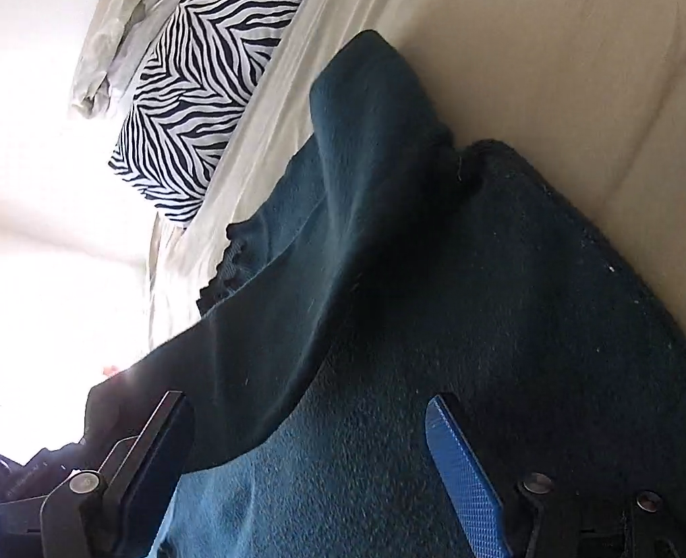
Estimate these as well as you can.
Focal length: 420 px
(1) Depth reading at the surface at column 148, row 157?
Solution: ~88.0 cm
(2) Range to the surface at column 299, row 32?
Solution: ~53.8 cm
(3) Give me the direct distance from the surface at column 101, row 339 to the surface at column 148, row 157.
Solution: ~215.1 cm
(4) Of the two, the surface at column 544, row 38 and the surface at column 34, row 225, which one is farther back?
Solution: The surface at column 34, row 225
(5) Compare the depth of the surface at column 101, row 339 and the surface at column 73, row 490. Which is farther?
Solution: The surface at column 101, row 339
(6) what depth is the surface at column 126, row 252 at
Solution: ~255.2 cm
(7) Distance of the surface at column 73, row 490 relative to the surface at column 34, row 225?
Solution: ~292.1 cm
